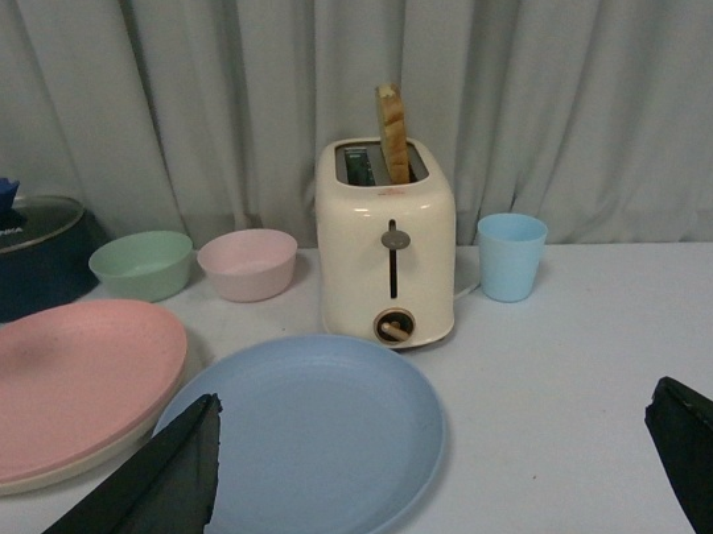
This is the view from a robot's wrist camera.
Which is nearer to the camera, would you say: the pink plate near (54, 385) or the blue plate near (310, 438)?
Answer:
The blue plate.
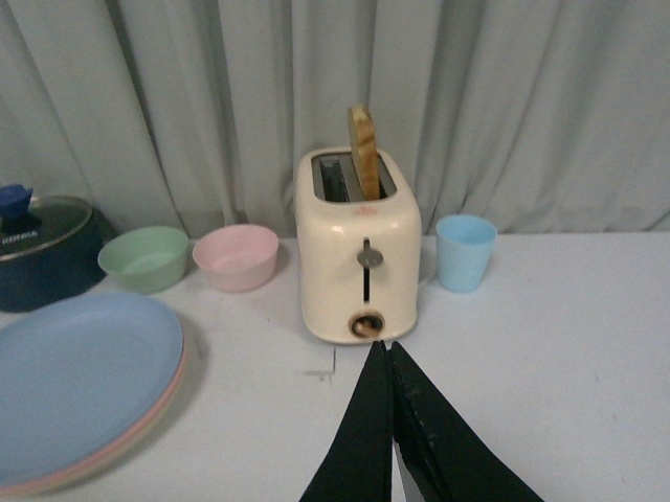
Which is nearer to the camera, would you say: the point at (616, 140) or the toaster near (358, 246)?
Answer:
The toaster near (358, 246).
